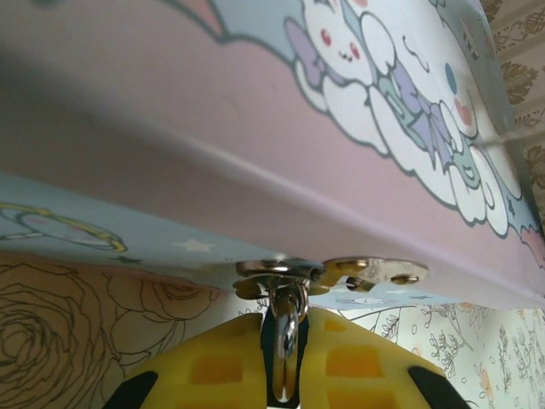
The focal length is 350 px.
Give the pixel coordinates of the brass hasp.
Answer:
[343,274]

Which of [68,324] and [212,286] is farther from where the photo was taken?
[212,286]

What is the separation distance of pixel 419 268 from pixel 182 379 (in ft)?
0.161

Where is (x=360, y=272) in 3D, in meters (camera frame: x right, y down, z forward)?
(0.016, 0.013, 0.065)

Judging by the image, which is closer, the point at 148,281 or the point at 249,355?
the point at 249,355

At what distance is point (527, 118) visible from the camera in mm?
526

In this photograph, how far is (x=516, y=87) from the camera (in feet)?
1.753

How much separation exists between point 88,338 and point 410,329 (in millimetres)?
157

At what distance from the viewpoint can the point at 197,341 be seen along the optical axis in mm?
75

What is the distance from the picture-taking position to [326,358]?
0.069 m

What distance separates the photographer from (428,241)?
0.061 metres

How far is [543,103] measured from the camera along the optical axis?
0.511 m

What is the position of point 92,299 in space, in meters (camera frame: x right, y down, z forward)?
(-0.044, 0.023, 0.084)

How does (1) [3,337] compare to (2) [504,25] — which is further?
(2) [504,25]

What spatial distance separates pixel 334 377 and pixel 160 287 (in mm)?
55

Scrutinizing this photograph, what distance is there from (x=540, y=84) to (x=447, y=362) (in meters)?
0.513

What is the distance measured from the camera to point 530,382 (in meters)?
0.291

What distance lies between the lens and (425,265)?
0.067 metres

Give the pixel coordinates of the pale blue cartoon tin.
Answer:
[255,106]
